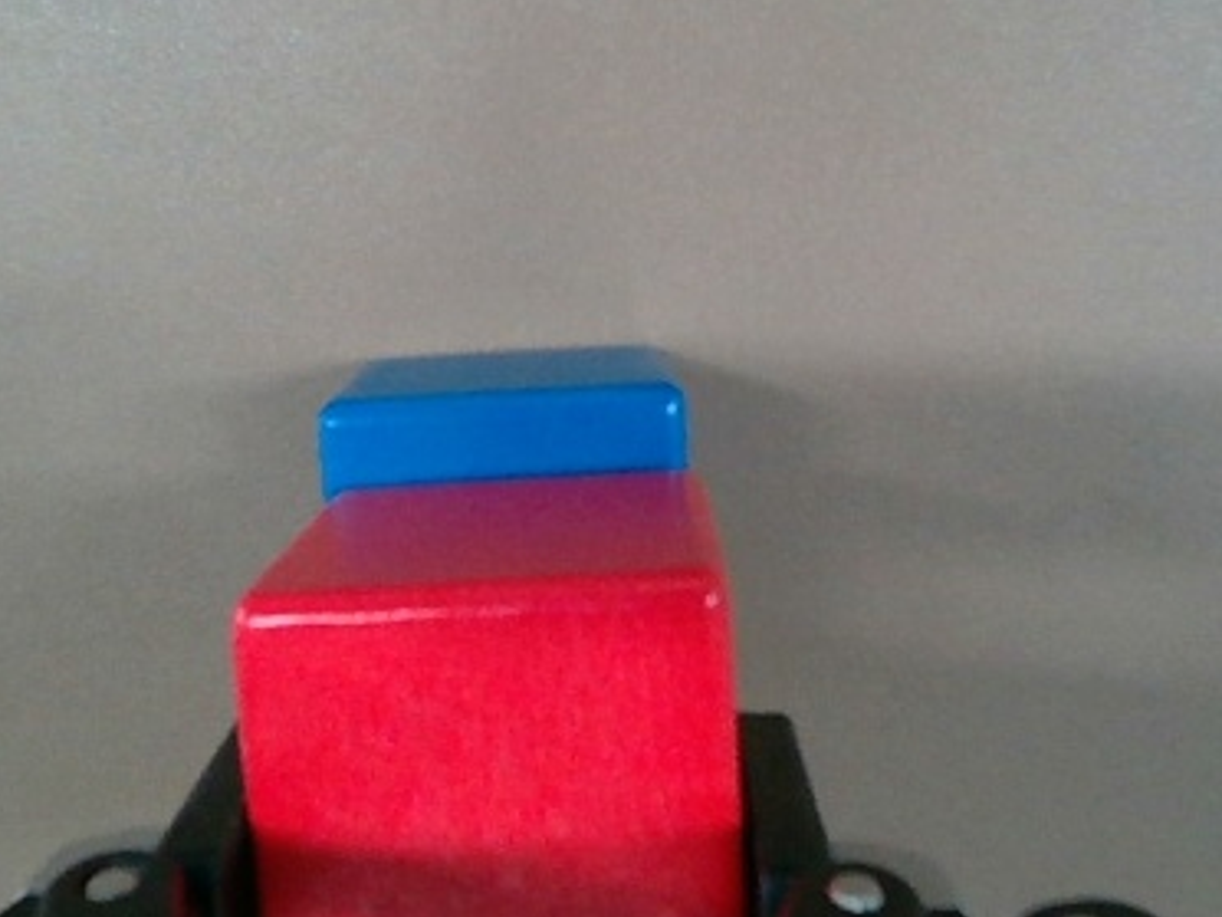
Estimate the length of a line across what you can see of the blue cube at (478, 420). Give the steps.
True size ~ 5.0 cm
Opposite edges: (320, 434), (684, 404)
Size in the image = sqrt((684 - 320)**2 + (434 - 404)**2) = 365 px
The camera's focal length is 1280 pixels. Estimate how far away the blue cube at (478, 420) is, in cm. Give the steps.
Depth = focal length * true size / size in the image = 1280 * 5.0 / 365 = 17.5 cm
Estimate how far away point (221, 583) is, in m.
0.221
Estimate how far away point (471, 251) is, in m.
0.217
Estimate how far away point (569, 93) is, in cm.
21.5
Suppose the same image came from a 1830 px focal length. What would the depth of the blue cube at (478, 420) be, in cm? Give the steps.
Depth = focal length * true size / size in the image = 1830 * 5.0 / 365 = 25.1 cm
